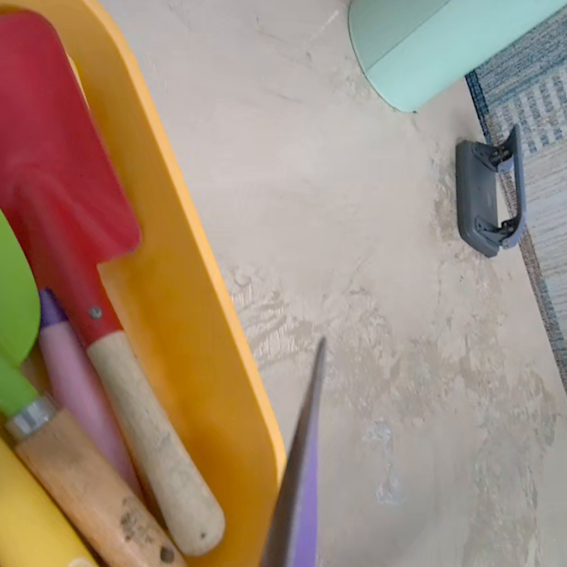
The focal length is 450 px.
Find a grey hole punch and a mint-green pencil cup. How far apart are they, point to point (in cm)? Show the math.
Grey hole punch: pixel (484, 160), depth ~ 44.9 cm
Mint-green pencil cup: pixel (452, 4), depth ~ 31.9 cm
Gap in the image plane ~ 10.5 cm
Depth gap = 44.9 - 31.9 = 13.0 cm
Straight-line distance = sqrt(gap in the image plane**2 + depth gap**2) = sqrt(10.5**2 + 13.0**2) = 16.7 cm
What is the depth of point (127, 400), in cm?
17.6
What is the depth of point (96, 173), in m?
0.185
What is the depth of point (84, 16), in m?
0.171
